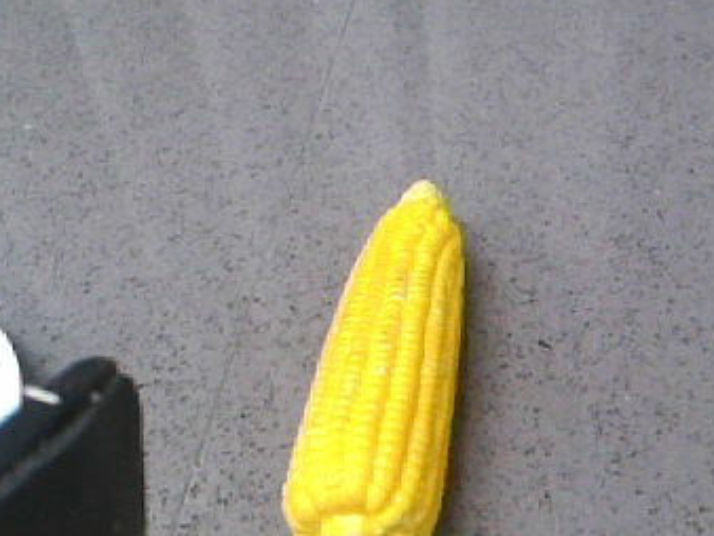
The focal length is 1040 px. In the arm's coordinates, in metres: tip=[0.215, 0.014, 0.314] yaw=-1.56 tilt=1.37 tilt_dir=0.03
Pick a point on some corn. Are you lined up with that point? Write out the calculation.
Corn: at (362, 490)
Where the gripper would land if it went straight down: below the picture
Gap right in the picture ≈ -0.045 m
Gap up in the picture ≈ 0.122 m
Picture right, in the arm's axes = (cos(yaw), sin(yaw)) = (cos(-1.56), sin(-1.56)) = (0.011, -1.000)
Picture up, in the arm's axes = (-sin(yaw), cos(yaw)) = (1.000, 0.011)
Move = gap right * picture right + gap up * picture up = -0.045 * (0.011, -1.000) + 0.122 * (1.000, 0.011) = (0.122, 0.046) m
Target = tip + move = (0.215, 0.014) + (0.122, 0.046) = (0.337, 0.060) m
Length of the move = sqrt(0.122^2 + 0.046^2) = 0.130 m
Lined up (within 0.02 m)? 0.130 >= 0.02, so no
